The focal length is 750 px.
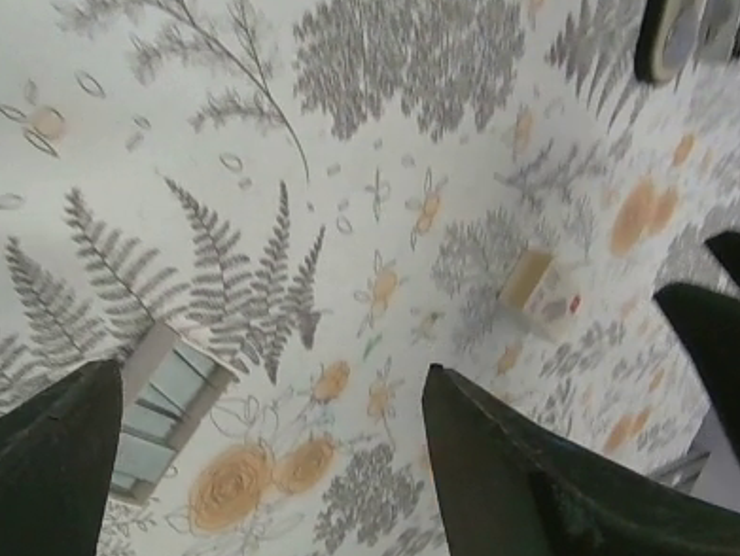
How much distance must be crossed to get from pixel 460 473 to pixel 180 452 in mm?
153

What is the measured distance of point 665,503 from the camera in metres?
0.083

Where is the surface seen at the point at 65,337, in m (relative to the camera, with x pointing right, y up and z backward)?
(-0.085, -0.017, -0.198)

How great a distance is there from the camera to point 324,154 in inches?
9.65

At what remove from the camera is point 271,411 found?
0.276 metres

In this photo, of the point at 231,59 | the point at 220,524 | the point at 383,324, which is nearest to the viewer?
the point at 231,59

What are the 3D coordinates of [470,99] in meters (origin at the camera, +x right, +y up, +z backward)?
(0.037, 0.068, -0.291)

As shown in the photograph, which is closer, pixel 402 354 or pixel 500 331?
pixel 402 354

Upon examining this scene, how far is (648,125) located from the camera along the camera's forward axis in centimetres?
41.7

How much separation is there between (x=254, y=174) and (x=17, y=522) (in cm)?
15.3

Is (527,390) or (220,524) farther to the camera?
(527,390)

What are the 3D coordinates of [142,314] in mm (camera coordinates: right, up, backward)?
(-68, -11, -215)

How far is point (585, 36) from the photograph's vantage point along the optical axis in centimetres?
33.4

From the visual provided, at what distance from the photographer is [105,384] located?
0.130 metres

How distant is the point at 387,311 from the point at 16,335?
0.513 ft

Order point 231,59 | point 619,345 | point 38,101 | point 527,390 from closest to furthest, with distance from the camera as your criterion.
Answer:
1. point 38,101
2. point 231,59
3. point 527,390
4. point 619,345

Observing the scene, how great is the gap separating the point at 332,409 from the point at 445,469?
0.177m

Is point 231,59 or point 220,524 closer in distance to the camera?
point 231,59

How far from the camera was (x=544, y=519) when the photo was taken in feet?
0.281

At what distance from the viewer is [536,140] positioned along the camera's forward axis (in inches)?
13.35

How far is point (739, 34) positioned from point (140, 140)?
11.40 inches

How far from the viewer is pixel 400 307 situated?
0.312m

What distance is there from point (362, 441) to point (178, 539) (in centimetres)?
9.7
